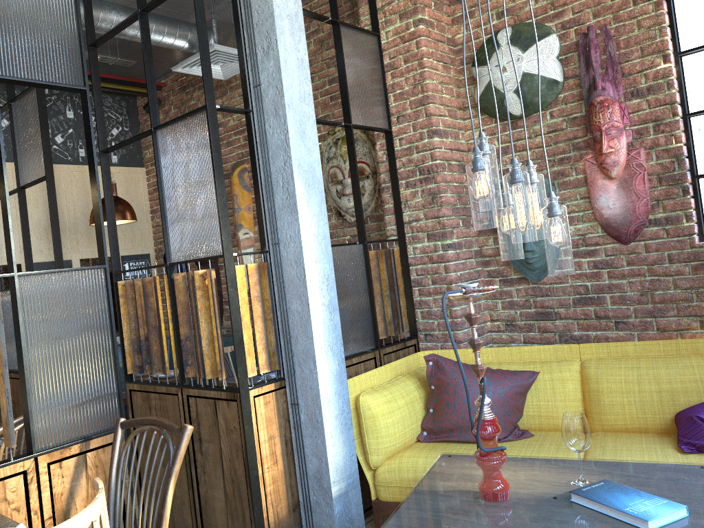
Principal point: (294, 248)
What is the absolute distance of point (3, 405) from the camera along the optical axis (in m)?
1.95

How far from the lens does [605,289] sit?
127 inches

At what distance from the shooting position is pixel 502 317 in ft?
12.0

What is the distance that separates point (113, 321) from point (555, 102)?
262 cm

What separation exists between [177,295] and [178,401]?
0.52 metres

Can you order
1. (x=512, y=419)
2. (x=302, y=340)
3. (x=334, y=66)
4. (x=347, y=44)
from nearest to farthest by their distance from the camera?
(x=302, y=340) → (x=512, y=419) → (x=347, y=44) → (x=334, y=66)

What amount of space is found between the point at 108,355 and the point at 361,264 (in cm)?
158

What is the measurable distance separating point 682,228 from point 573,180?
58 cm

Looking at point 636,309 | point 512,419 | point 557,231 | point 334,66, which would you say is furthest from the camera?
point 334,66

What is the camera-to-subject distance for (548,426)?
3.00 metres

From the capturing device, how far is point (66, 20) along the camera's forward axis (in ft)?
7.33

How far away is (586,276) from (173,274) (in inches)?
86.8

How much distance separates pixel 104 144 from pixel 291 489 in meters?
2.05

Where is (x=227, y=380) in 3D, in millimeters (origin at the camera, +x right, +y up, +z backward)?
(-386, -769, -3526)

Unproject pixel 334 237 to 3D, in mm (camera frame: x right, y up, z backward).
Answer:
(297, 81, -4509)

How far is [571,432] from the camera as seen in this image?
1.99 meters

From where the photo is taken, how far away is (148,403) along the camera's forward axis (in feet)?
10.3

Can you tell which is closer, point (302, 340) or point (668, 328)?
point (302, 340)

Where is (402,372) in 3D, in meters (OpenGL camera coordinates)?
(0.59, -0.68, -3.31)

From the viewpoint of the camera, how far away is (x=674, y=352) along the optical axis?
2926 mm

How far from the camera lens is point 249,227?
5057 mm

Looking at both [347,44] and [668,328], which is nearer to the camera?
[668,328]

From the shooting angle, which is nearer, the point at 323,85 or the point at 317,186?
the point at 317,186
